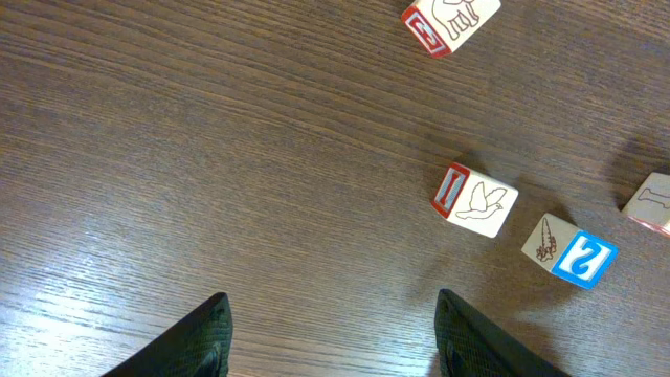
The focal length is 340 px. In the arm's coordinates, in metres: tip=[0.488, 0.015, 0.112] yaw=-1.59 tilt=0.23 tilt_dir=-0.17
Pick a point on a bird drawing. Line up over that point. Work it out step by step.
Bird drawing: pixel (485, 205)
Spot straight below the gripper: (327, 200)
Offset right in the picture ≈ 0.085 m
Offset up in the picture ≈ 0.006 m
Picture right, in the arm's axes = (cos(yaw), sin(yaw)) = (cos(-1.59), sin(-1.59)) = (-0.019, -1.000)
Picture up, in the arm's axes = (-sin(yaw), cos(yaw)) = (1.000, -0.019)
Move = offset right * picture right + offset up * picture up = 0.085 * (-0.019, -1.000) + 0.006 * (1.000, -0.019) = (0.004, -0.085) m
Target = tip + move = (0.488, 0.015) + (0.004, -0.085) = (0.492, -0.070) m
Distance to move = sqrt(0.004^2 + (-0.085)^2) = 0.085 m
Lined up before moving (within 0.02 m)? 0.085 >= 0.02, so no
